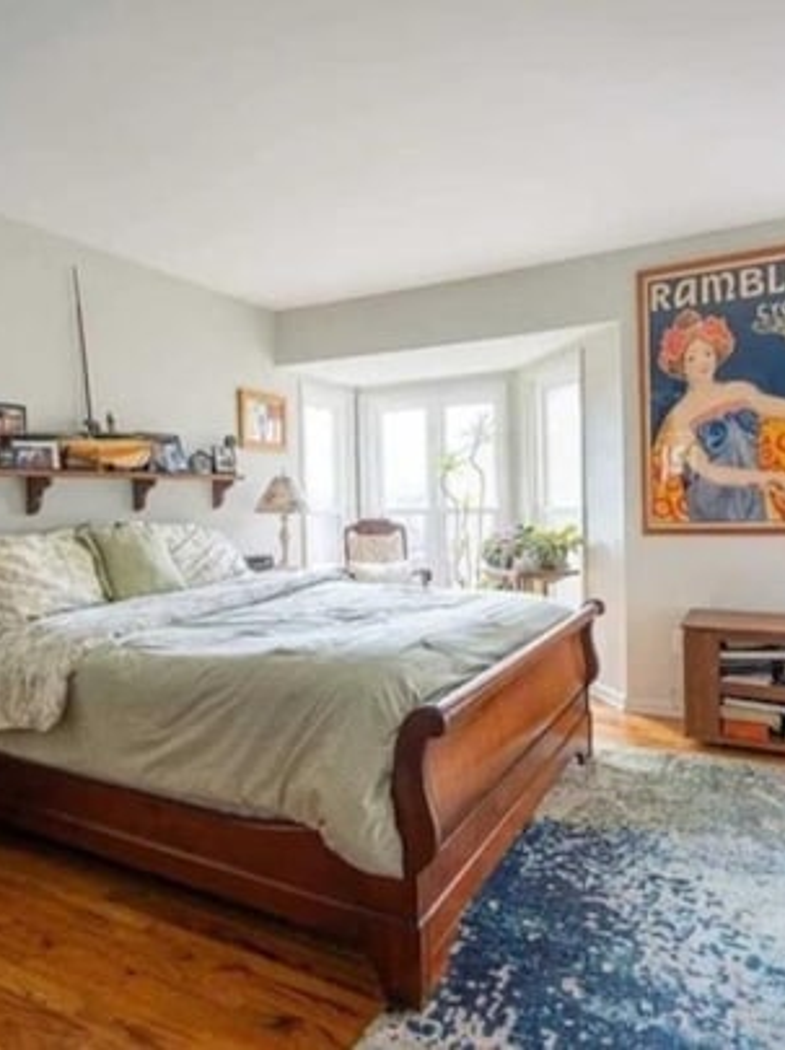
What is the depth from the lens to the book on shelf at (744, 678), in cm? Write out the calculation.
Edge pixels: (720, 678), (774, 678)
Actual size across the view: about 24.1 cm
Size in the image = 774 - 720 = 54 px
Focal length: about 710 px
Depth = focal length * actual size / size in the image = 710 * 24.1 / 54 = 316.9 cm
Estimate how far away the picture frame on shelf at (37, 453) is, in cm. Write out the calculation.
Edge pixels: (7, 452), (60, 454)
Actual size across the view: about 22.9 cm
Size in the image = sqrt((60 - 7)^2 + (454 - 452)^2) = 53 px
Depth = focal length * actual size / size in the image = 710 * 22.9 / 53 = 306.8 cm
